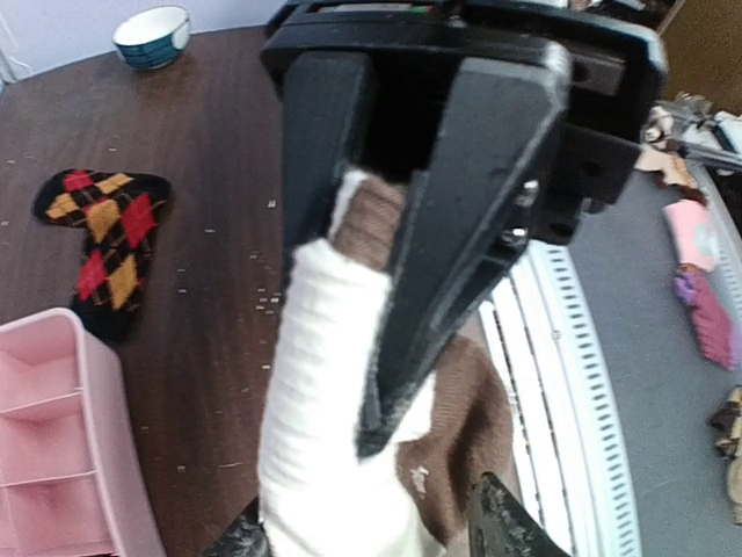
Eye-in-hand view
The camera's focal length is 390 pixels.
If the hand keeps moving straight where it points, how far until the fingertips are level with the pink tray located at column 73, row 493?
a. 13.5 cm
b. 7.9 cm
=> b
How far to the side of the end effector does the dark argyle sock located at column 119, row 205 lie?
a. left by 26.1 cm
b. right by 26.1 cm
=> a
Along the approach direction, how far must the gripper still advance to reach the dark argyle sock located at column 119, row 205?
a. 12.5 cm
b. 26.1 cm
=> b
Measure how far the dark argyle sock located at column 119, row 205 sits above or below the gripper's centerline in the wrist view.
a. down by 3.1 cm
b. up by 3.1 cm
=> b
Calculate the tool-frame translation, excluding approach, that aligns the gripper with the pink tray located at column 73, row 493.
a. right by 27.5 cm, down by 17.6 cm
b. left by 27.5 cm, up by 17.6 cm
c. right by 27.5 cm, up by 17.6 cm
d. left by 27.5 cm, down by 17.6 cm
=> d
